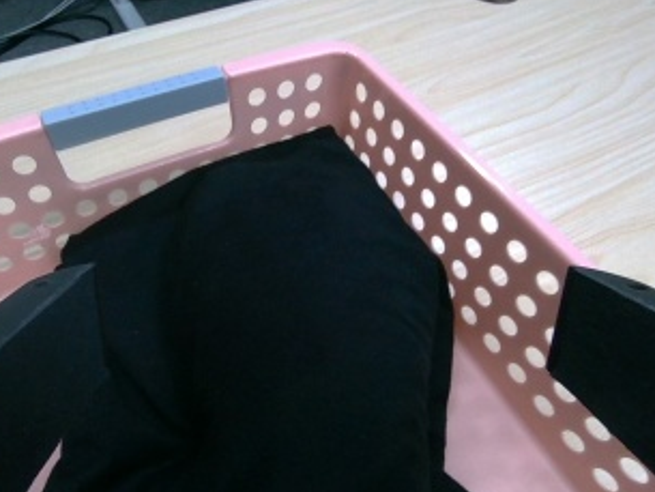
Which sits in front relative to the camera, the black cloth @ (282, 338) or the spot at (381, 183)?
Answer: I'd say the black cloth @ (282, 338).
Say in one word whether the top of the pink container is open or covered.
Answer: open
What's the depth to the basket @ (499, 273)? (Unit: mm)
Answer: Depth: 187 mm.
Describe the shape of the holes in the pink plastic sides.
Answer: round or oval
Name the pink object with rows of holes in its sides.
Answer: a plastic basket
